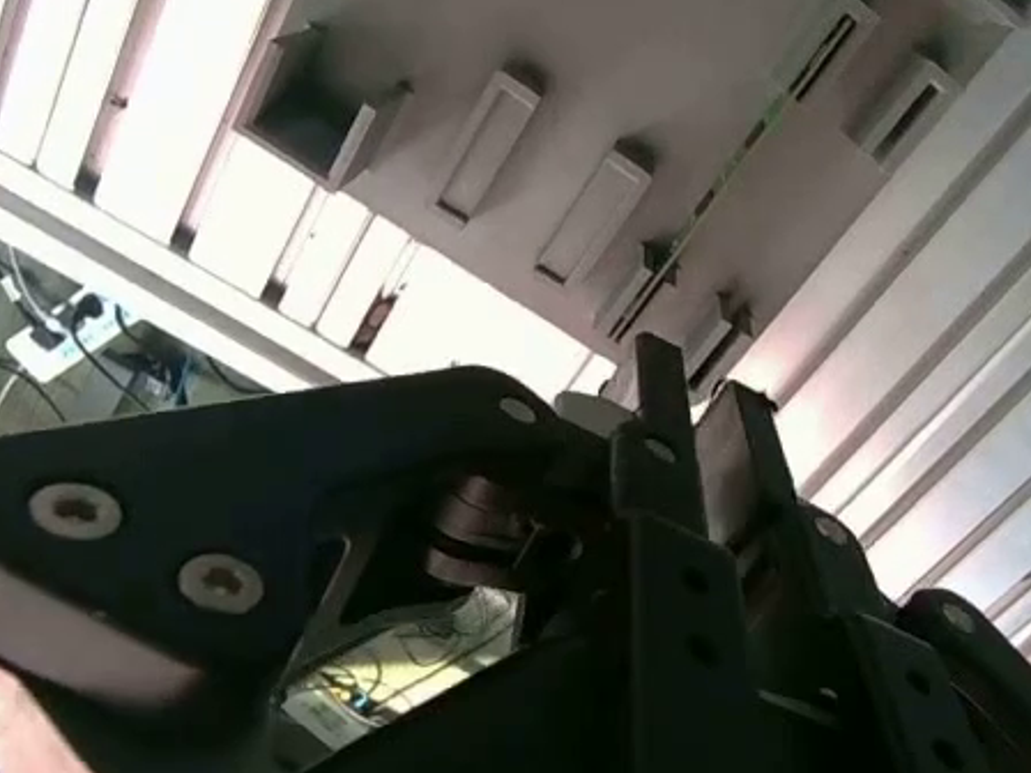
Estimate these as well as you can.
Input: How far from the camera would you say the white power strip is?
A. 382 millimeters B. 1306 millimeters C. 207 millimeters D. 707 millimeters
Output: B
